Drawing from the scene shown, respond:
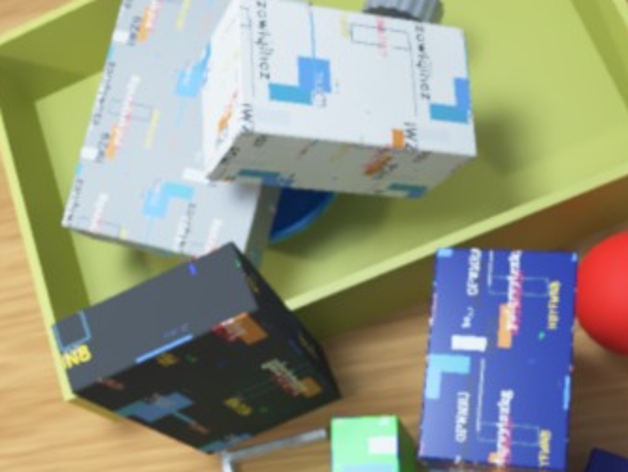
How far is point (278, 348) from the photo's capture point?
47.5 cm

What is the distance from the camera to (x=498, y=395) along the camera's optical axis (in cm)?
41.8

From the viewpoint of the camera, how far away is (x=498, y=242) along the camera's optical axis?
1.858 feet

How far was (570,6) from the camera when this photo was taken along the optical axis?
661 mm

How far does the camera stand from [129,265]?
66.4 centimetres

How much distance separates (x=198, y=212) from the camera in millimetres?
569

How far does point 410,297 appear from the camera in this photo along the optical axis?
60.1cm

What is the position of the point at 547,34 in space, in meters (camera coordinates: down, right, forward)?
(-0.128, 0.150, 0.657)

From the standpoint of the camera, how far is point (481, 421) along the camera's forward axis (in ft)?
1.362

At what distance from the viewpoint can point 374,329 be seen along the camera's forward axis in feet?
2.019
